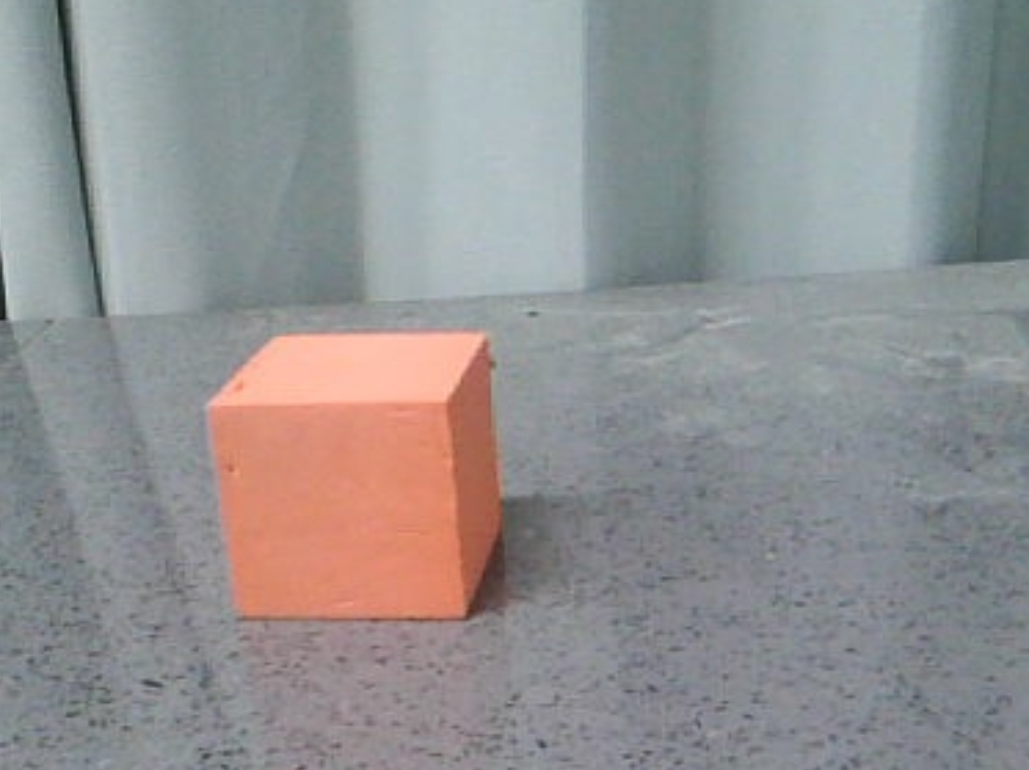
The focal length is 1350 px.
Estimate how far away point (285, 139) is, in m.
0.64
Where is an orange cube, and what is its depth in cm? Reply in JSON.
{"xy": [348, 437], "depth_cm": 33.0}
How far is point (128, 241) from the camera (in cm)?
63.3
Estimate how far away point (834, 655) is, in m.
0.33
